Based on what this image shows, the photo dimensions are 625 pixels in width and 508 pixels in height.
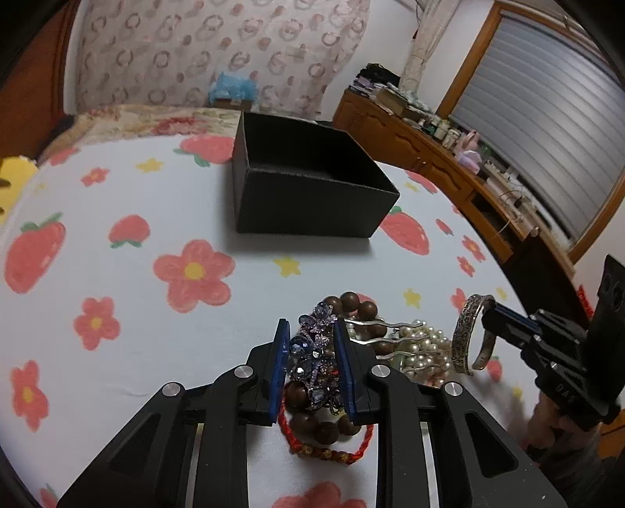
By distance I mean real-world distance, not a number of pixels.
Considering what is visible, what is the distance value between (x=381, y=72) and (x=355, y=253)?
2.15 m

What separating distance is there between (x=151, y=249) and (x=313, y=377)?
0.14 meters

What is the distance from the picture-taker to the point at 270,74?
146.3cm

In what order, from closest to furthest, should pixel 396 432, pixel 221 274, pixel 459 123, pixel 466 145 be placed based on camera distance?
1. pixel 396 432
2. pixel 221 274
3. pixel 466 145
4. pixel 459 123

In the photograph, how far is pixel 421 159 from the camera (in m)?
1.29

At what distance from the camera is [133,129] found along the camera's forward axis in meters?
0.69

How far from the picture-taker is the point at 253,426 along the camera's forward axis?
105 millimetres

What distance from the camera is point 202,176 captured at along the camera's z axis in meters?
0.21

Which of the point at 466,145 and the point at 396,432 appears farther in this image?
the point at 466,145

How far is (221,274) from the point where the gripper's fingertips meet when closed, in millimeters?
73

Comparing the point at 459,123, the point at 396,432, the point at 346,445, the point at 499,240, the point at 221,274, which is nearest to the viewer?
the point at 396,432

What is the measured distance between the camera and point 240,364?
125 mm

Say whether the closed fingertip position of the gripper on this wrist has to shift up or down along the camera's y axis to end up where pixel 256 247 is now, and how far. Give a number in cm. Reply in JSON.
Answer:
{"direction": "up", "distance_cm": 4.9}

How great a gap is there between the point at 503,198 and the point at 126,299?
1732 mm

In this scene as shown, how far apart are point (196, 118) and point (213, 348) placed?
3.880 feet

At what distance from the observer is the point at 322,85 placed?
1.66 meters

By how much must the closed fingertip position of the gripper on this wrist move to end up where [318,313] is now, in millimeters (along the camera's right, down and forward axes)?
(4, -8, 0)

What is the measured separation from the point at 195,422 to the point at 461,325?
16.0cm

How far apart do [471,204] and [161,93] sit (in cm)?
226.0

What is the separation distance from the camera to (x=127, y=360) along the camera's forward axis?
0.10 m

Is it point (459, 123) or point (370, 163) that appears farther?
point (459, 123)

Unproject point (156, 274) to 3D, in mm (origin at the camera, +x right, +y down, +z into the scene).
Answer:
(-104, 6, 137)

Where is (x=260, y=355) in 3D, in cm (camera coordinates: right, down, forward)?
(-2.0, 3.5, 8.9)

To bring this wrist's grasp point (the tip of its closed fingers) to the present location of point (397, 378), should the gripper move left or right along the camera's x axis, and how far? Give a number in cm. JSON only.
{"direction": "right", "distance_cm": 2.9}

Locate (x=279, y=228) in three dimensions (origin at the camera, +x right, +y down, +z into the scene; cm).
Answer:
(-2.6, -3.0, 19.0)

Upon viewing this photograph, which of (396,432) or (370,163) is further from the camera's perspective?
(370,163)

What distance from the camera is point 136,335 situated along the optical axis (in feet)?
0.36
